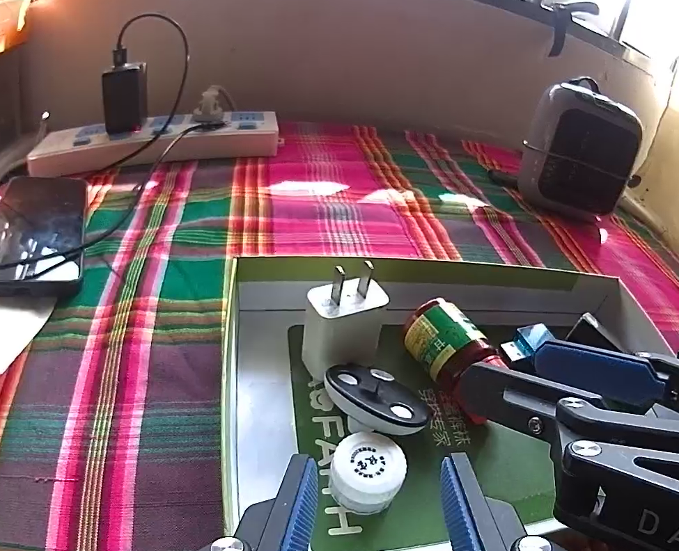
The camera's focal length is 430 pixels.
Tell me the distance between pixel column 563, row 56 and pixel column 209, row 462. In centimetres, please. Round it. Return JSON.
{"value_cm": 63}
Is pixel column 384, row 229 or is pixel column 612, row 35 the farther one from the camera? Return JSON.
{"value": "pixel column 612, row 35"}
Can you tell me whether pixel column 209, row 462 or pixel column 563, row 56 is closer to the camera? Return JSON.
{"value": "pixel column 209, row 462"}
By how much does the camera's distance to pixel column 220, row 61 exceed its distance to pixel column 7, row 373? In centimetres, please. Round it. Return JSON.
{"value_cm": 30}
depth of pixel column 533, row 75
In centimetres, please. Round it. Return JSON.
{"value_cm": 51}
